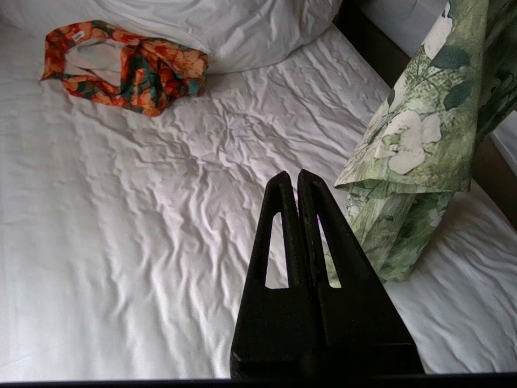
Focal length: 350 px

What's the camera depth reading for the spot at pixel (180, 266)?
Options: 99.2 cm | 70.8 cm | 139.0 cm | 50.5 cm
70.8 cm
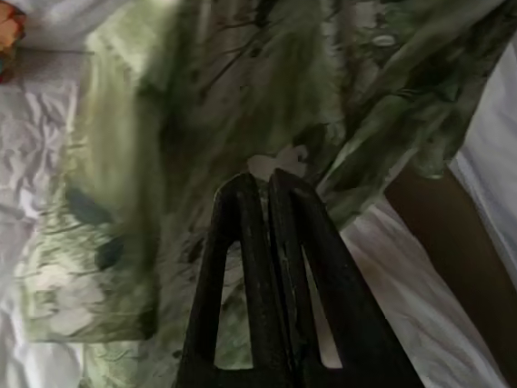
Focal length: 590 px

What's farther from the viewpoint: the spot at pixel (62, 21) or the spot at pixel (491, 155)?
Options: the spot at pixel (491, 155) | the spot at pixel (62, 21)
the spot at pixel (491, 155)
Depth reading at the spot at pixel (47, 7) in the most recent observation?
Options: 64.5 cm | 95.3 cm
95.3 cm
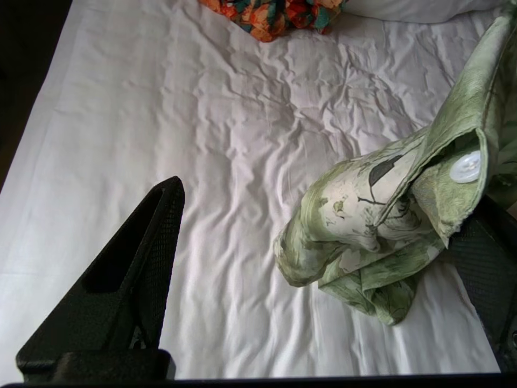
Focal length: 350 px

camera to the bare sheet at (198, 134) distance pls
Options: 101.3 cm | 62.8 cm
62.8 cm
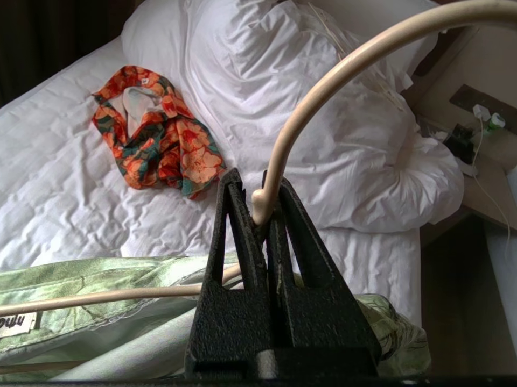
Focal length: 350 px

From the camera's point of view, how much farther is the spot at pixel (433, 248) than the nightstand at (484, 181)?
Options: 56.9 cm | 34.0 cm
34.0 cm
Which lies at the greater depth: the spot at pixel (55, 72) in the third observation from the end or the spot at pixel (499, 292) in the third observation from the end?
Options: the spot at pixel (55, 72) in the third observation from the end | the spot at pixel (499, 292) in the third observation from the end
the spot at pixel (499, 292) in the third observation from the end
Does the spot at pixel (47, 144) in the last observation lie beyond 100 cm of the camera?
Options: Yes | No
No
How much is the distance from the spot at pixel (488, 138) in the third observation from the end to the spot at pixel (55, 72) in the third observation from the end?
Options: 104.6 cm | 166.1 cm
104.6 cm
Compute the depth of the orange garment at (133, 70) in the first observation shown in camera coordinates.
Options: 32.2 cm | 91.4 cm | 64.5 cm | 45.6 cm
91.4 cm
